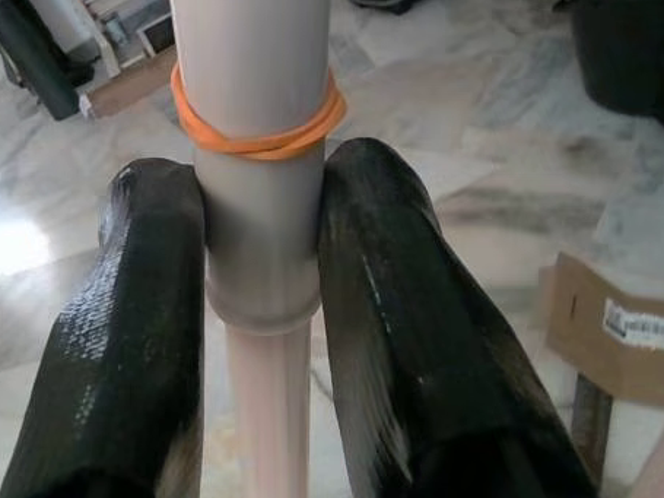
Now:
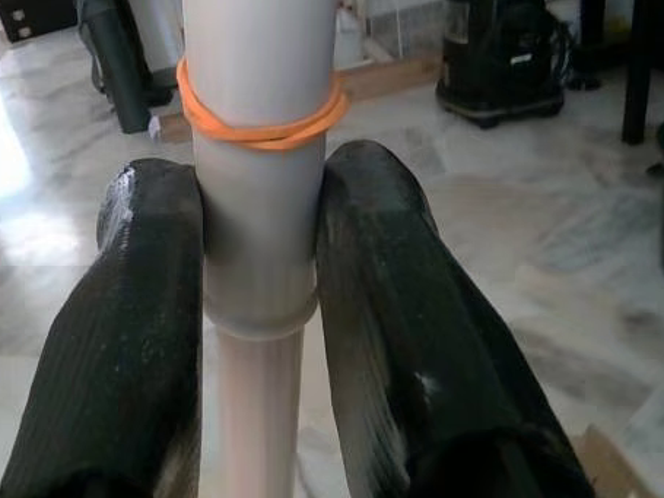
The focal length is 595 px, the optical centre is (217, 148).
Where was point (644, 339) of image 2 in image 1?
[587, 163]
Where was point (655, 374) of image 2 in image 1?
[604, 190]
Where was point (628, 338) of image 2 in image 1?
[573, 166]
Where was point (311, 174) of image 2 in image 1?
on the gripper
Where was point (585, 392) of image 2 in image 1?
[549, 225]
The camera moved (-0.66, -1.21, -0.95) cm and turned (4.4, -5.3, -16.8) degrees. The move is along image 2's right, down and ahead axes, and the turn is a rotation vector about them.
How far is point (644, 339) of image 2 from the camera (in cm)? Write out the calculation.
Same point in image 1: (587, 163)
Lens distortion: small
With the camera's turn undone = (587, 163) rotated by (-4.4, 5.3, 16.8) degrees = (644, 334)
Parallax in y = 334 - 339 = -5 px, too small to triangulate
Depth by eye ~ 97.3 cm
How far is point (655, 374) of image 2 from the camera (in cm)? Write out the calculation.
Same point in image 1: (604, 190)
Lens distortion: small
With the camera's turn undone = (604, 190) rotated by (-4.4, 5.3, 16.8) degrees = (655, 368)
Parallax in y = 368 - 374 = -6 px, too small to triangulate
Depth by eye ~ 92.6 cm
